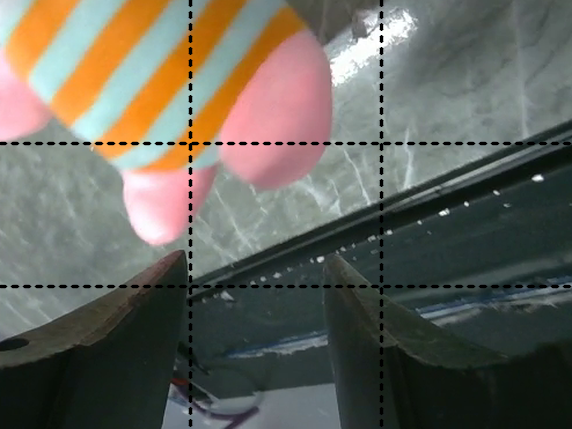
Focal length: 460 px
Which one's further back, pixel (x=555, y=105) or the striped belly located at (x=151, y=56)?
pixel (x=555, y=105)
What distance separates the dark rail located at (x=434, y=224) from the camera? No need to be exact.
around 219 mm
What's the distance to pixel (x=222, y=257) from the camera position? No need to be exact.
around 302 mm
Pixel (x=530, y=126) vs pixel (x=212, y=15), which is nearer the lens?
pixel (x=212, y=15)
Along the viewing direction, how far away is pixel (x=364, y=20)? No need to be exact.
around 164 mm
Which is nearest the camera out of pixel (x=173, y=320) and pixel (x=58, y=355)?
pixel (x=58, y=355)
